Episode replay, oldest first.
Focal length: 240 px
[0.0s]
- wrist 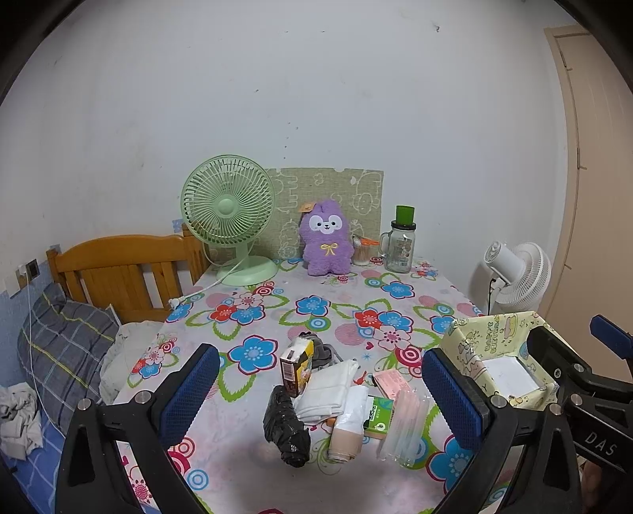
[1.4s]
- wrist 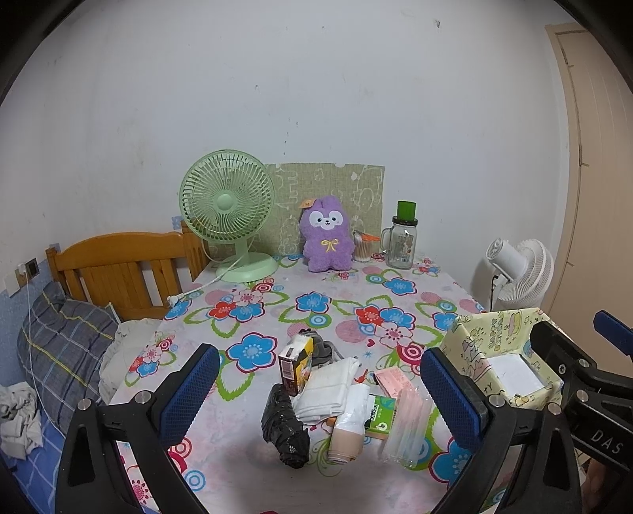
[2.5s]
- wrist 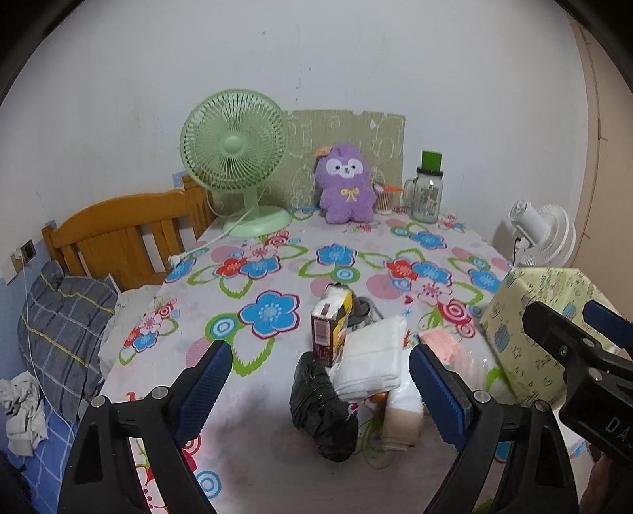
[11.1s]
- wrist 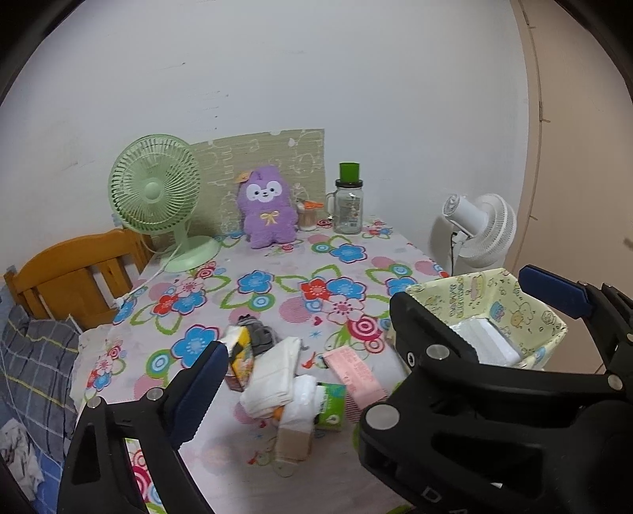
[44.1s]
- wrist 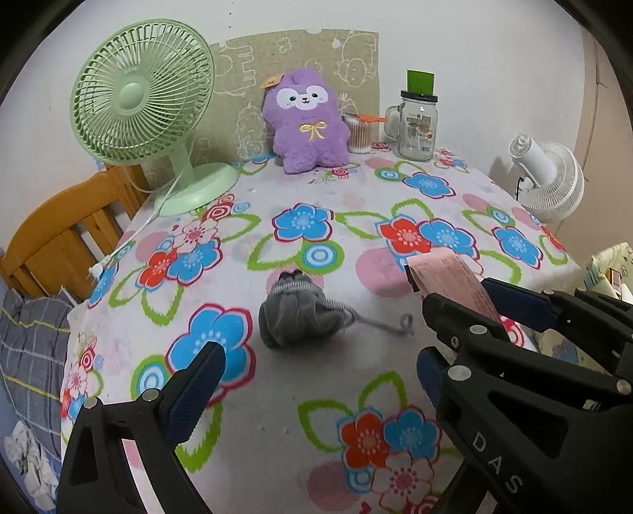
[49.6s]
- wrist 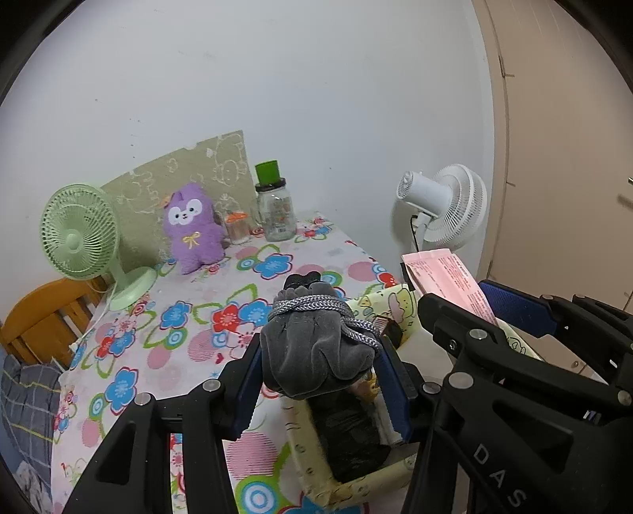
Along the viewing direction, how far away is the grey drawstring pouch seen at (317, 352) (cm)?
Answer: About 9.8 cm
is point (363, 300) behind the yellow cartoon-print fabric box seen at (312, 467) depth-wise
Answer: Yes
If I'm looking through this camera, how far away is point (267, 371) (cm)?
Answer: About 9.9 cm
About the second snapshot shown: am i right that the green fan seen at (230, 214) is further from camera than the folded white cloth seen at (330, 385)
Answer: Yes
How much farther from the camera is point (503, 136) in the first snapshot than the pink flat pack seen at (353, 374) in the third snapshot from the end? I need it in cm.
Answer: 35.7 cm
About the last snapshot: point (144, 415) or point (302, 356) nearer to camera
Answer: Point (144, 415)
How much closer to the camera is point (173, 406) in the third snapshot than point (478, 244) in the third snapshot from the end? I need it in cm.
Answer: 65.0 cm
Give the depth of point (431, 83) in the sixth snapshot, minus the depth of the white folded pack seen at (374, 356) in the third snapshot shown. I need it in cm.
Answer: 39.5 cm
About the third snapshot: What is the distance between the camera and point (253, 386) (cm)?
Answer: About 22.8 cm
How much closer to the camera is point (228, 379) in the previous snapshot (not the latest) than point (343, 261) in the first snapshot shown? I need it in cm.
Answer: 49.4 cm
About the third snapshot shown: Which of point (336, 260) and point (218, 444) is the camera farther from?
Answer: Point (336, 260)
